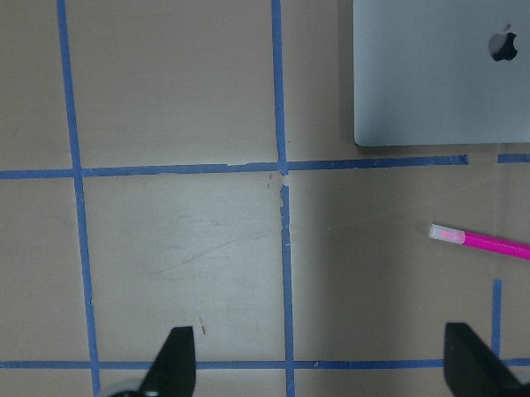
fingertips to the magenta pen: 0.36 m.
